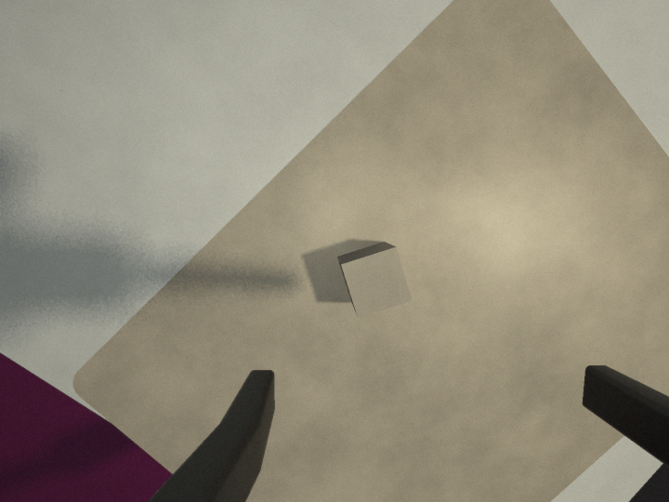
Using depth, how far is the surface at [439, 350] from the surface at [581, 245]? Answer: 13.1 cm
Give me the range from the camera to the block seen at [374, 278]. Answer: 21.0 cm
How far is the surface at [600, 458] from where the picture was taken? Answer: 27.6 cm
